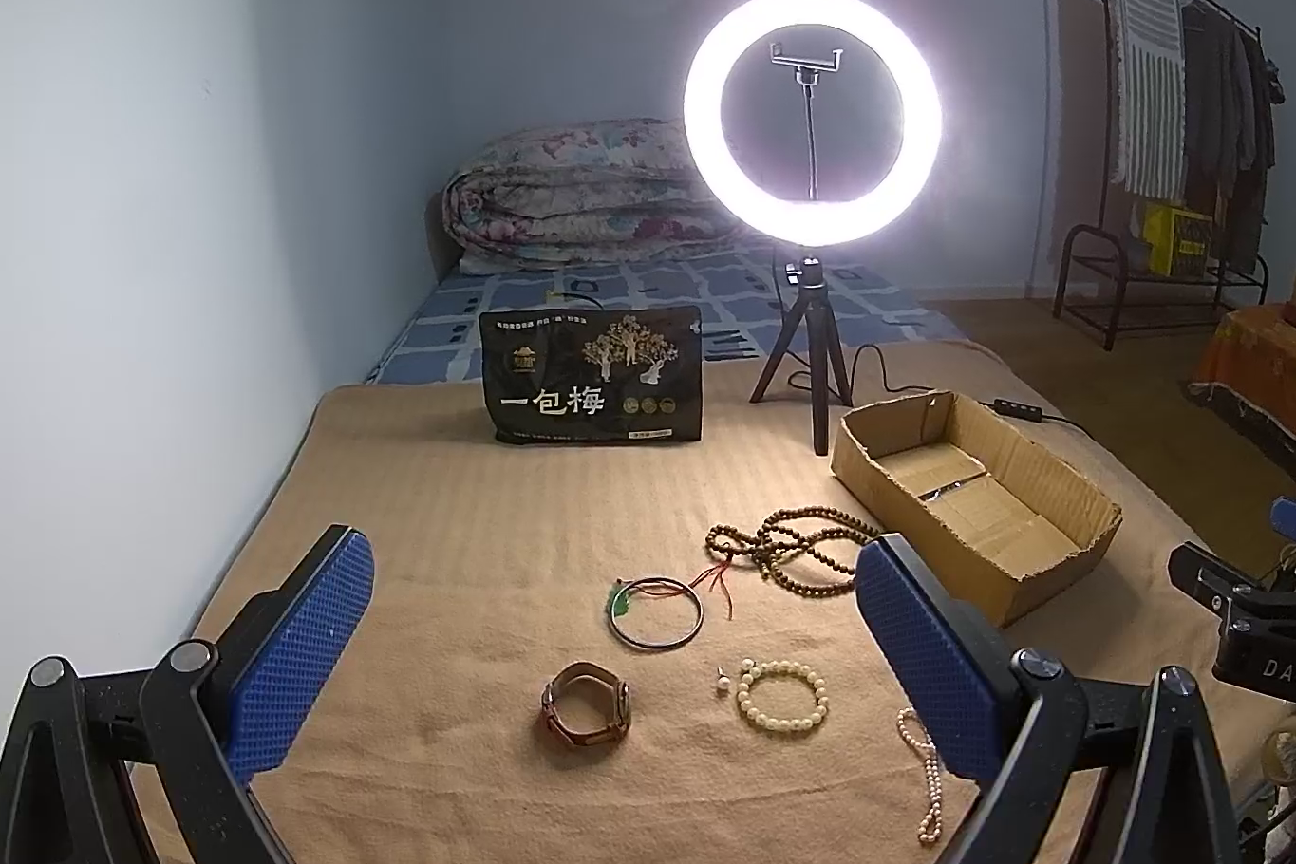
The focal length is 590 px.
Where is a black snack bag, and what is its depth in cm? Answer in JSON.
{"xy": [593, 378], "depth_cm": 62.0}
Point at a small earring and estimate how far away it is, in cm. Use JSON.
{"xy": [723, 684], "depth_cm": 34.4}
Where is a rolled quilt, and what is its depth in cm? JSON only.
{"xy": [570, 197], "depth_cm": 127.7}
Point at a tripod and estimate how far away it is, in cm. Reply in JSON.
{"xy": [812, 122], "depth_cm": 50.6}
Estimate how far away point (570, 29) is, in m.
1.50
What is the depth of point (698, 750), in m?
0.30
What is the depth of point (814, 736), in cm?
29.8
